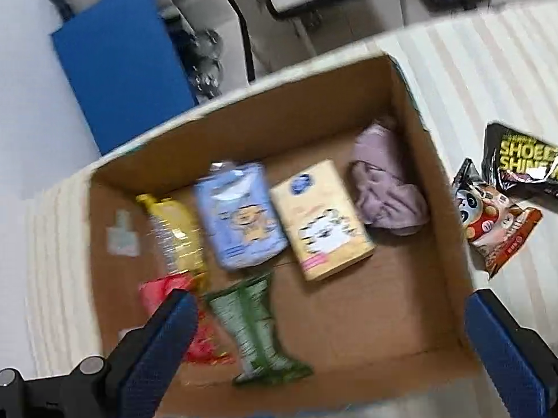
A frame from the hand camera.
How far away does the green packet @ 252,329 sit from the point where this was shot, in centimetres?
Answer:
It's about 29.3 cm away.
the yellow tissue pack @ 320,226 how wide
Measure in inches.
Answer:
Best guess: 2.6 in.
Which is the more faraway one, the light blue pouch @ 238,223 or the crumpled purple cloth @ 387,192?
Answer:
My answer is the light blue pouch.
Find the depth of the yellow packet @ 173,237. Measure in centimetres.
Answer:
The camera is 34.2 cm from the yellow packet @ 173,237.
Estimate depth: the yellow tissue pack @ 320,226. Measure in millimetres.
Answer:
It's about 300 mm away.
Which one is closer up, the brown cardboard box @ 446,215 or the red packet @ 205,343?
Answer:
The brown cardboard box sits closer.
